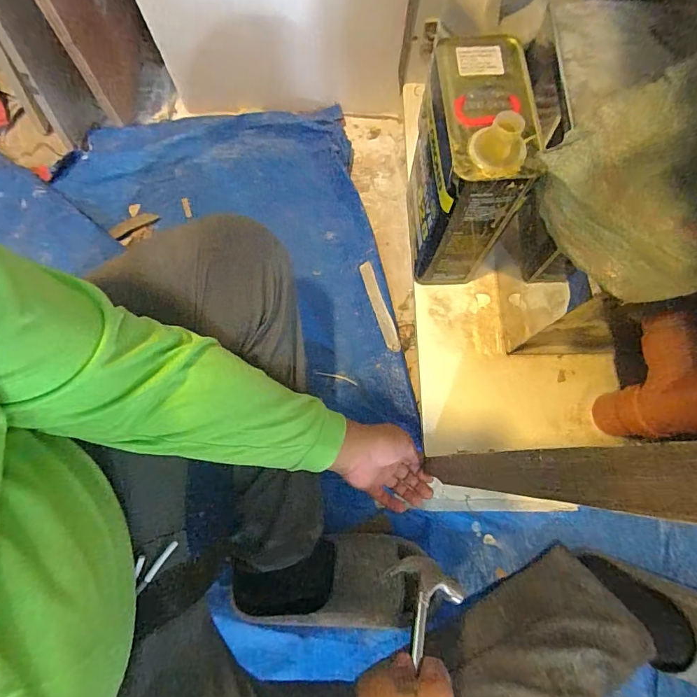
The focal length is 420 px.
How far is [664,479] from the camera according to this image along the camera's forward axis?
0.439 ft

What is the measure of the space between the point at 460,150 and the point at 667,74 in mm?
160

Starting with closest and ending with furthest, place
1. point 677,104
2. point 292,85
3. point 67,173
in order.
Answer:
1. point 677,104
2. point 67,173
3. point 292,85

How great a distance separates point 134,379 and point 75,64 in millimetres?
643

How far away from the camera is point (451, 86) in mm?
414

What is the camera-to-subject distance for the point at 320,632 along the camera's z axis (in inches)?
23.15

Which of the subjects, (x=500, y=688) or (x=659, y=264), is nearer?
(x=659, y=264)

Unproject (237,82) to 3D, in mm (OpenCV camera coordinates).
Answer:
(-237, -572, 902)

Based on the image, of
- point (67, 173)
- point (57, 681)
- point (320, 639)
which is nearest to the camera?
point (57, 681)

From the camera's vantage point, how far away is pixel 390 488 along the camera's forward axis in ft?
1.834

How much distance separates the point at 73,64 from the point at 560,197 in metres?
0.742

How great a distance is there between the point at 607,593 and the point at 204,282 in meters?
0.622

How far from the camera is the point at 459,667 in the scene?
1.499 ft

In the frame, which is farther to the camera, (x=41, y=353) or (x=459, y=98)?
(x=459, y=98)

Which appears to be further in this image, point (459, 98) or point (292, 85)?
point (292, 85)

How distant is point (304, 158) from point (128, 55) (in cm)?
37.9

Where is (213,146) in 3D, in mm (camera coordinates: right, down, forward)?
(-248, -373, 778)

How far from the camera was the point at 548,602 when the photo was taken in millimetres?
524

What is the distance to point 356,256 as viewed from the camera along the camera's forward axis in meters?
0.732

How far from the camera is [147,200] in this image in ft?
2.516

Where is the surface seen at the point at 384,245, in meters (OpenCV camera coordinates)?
(0.066, -0.187, 0.756)

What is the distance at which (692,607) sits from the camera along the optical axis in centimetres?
54.6

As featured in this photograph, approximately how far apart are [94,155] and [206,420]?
67.6 centimetres
